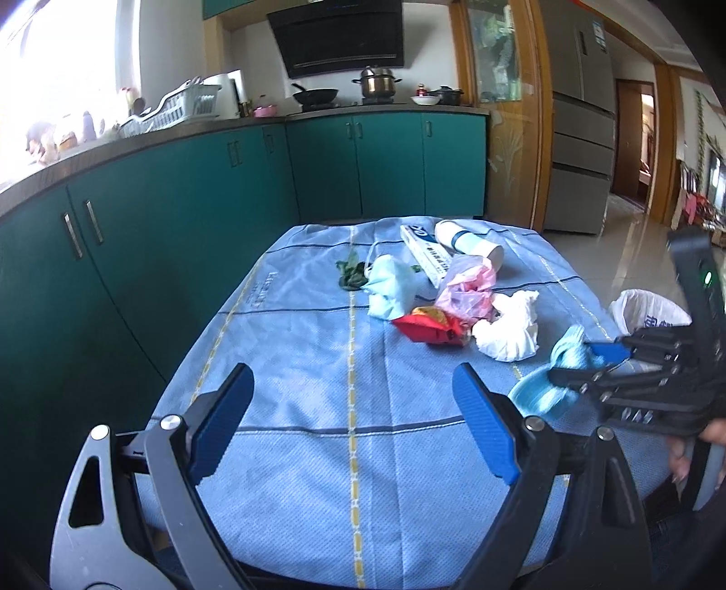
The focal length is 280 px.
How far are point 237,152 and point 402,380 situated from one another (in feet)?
3.576

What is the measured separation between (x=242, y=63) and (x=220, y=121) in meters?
1.503

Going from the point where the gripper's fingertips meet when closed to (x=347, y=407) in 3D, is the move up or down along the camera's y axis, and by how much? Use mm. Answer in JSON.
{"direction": "down", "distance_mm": 60}

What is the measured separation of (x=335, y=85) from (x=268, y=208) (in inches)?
48.48

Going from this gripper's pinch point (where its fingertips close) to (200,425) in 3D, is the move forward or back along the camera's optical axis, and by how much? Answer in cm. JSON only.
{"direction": "back", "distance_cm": 6.1}

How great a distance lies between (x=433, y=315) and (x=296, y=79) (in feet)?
7.300

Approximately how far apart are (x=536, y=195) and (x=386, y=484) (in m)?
1.343

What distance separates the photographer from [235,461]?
0.579ft

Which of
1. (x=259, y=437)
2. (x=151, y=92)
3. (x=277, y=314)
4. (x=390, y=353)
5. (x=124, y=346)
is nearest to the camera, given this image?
(x=259, y=437)

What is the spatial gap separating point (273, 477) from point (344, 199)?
174.8 centimetres

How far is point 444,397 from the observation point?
0.215 m

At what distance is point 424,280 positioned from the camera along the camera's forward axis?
35.9 centimetres

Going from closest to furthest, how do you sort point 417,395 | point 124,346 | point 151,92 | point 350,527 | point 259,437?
1. point 350,527
2. point 259,437
3. point 417,395
4. point 124,346
5. point 151,92

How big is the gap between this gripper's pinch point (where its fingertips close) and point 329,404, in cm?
11.0

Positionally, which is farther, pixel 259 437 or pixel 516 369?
pixel 516 369

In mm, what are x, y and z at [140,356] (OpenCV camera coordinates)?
(-488, 150, 497)

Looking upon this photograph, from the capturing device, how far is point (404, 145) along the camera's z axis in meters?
1.519

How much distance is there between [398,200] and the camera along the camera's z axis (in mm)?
1733

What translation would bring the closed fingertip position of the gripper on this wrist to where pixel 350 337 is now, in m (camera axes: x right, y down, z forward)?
(-0.001, 0.012, 0.158)

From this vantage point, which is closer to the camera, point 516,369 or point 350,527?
point 350,527

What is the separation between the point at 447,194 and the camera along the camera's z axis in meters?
1.682

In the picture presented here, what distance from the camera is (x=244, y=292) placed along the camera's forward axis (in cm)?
37.8

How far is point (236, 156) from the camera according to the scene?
3.125ft

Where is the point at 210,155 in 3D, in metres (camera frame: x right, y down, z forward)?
(-0.477, -0.459, 0.773)

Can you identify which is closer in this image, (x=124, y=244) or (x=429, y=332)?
(x=429, y=332)

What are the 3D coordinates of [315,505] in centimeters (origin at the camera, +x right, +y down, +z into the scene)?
(-2.5, 14.5, 14.8)

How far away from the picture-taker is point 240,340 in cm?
29.6
